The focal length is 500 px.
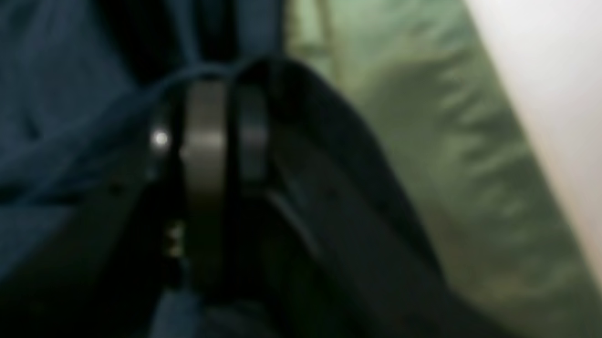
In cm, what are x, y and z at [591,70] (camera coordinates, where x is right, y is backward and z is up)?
(6.7, -12.9, 2.4)

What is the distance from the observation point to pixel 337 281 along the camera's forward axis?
68 millimetres

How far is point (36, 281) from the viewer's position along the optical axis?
0.059 m

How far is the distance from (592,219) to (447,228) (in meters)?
0.030

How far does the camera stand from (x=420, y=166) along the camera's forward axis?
132 millimetres

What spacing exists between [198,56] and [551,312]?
105 millimetres

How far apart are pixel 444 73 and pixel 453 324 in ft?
0.281

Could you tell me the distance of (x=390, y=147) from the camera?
0.134 meters

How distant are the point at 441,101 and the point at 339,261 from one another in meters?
0.077

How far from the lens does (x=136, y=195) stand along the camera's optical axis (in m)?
0.079

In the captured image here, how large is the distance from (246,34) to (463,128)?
0.206 feet

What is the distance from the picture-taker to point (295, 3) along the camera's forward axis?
145 millimetres

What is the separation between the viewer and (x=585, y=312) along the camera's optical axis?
12.0cm

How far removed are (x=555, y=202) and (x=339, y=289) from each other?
0.078 metres

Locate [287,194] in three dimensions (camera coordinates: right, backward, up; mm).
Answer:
(-3, -85, -4)

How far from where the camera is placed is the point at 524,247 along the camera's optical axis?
12.5 cm

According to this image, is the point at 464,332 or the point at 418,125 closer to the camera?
the point at 464,332

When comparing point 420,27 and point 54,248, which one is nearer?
point 54,248

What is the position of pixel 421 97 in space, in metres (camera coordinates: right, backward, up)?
(0.030, -0.134, 0.018)

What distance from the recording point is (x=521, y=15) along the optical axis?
13.4 cm
